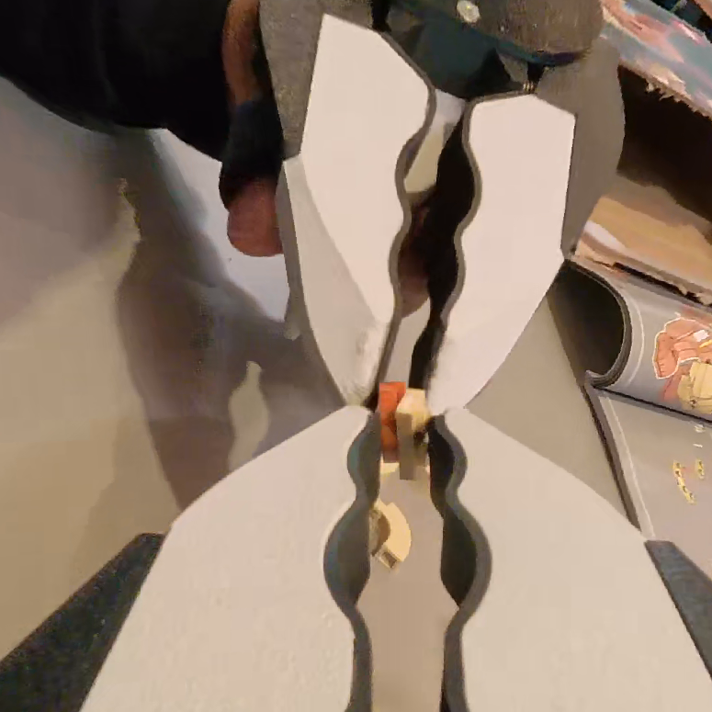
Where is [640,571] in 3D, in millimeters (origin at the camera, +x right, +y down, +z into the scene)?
(35, 27, 85)

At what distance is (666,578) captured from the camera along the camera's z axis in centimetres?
8.4

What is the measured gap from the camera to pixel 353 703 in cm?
6.9

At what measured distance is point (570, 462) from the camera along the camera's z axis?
29.8 cm

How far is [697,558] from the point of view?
28.2 cm

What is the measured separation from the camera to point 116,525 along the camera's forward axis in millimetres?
199

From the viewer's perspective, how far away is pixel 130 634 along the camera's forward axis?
0.08m

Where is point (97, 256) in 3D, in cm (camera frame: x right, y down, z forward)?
(-8.8, -3.1, 27.4)

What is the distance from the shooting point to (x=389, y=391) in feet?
0.47

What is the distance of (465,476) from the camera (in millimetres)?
106

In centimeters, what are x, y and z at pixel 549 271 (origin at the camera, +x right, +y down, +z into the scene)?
(4.5, -1.8, 16.9)

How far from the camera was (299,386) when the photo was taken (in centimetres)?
26.7
